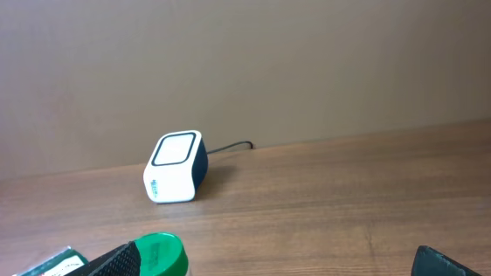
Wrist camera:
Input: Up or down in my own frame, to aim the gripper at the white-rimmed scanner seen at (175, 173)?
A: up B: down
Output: B
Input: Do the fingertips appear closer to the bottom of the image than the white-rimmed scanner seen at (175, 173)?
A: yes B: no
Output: A
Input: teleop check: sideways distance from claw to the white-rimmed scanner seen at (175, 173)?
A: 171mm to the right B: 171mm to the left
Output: B
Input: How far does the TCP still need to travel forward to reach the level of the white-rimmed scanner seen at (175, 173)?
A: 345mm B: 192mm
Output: A
